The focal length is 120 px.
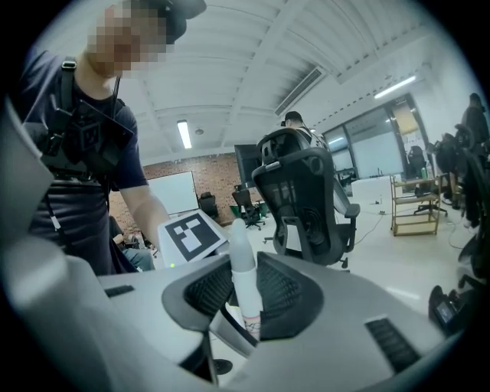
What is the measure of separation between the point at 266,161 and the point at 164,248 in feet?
1.877

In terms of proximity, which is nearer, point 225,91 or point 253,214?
point 225,91

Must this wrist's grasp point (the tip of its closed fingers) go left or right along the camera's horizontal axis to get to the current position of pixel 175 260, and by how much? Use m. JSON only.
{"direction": "left", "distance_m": 0.068}

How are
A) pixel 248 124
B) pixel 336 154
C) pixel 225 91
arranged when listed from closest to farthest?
1. pixel 225 91
2. pixel 248 124
3. pixel 336 154

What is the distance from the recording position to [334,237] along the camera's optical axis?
19.66 inches

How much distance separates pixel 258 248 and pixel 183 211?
181.4 centimetres

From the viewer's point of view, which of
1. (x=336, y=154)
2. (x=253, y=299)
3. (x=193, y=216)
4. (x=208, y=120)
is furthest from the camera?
(x=336, y=154)

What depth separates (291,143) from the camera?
1.778ft

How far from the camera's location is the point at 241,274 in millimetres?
92

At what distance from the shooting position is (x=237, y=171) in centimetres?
400.6

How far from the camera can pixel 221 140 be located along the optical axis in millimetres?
3605

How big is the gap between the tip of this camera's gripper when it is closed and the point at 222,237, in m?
0.054

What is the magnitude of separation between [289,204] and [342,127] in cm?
459.3

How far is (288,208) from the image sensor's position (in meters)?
0.704

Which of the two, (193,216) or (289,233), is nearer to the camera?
(193,216)

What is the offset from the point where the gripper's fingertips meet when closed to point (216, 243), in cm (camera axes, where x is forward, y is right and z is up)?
(3.7, -2.9, -1.2)

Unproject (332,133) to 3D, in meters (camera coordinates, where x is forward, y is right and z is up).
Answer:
(3.378, 3.286, 2.298)

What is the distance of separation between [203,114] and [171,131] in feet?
3.212

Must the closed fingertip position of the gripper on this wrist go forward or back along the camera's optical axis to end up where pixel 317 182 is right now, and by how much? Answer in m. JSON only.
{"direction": "forward", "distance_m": 0.380}

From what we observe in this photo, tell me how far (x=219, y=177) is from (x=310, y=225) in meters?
3.474

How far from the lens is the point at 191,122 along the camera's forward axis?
240.0 centimetres

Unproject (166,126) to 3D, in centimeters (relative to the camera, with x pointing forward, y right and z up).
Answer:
(222.0, -188.0, 162.6)

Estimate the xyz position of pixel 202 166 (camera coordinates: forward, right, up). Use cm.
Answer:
(361.9, -137.4, 94.8)

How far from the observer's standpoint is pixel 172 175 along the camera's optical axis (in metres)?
2.404

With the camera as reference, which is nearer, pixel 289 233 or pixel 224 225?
pixel 289 233

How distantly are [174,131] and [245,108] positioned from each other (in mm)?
1882

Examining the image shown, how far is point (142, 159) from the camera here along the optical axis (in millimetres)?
2948
